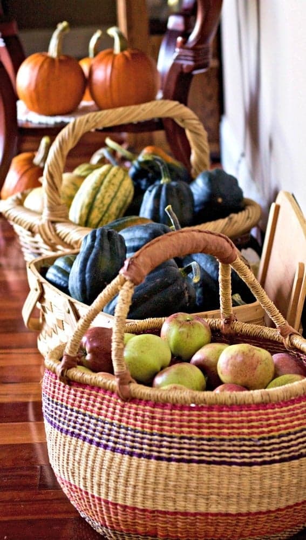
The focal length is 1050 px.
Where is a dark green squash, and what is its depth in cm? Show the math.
Position in the image: (160, 294)
Edges: (106, 312), (191, 283)
Size in pixels = √((191 − 106)² + (312 − 283)²) = 90 px
Physical size ≈ 13.0 cm
Distance from the camera = focal length × physical size / size in pixels = 1050 × 13.0 / 90 = 151.7 cm
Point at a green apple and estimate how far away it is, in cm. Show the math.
Position in the image: (246, 366)
Edges: (218, 360), (273, 371)
Size in pixels = √((273 − 218)² + (371 − 360)²) = 56 px
Physical size ≈ 6.7 cm
Distance from the camera = focal length × physical size / size in pixels = 1050 × 6.7 / 56 = 125.6 cm
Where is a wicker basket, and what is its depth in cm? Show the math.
Position in the image: (72, 308)
Edges: (24, 306), (264, 317)
Size in pixels = √((264 − 24)² + (317 − 306)²) = 240 px
Physical size ≈ 37.0 cm
Distance from the camera = focal length × physical size / size in pixels = 1050 × 37.0 / 240 = 161.9 cm
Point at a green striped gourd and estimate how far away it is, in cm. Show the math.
Position in the image: (102, 197)
Edges: (76, 223), (127, 170)
Size in pixels = √((127 − 76)² + (223 − 170)²) = 74 px
Physical size ≈ 13.5 cm
Distance from the camera = focal length × physical size / size in pixels = 1050 × 13.5 / 74 = 191.6 cm
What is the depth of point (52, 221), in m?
1.870
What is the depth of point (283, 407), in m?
1.181
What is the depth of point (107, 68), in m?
2.381
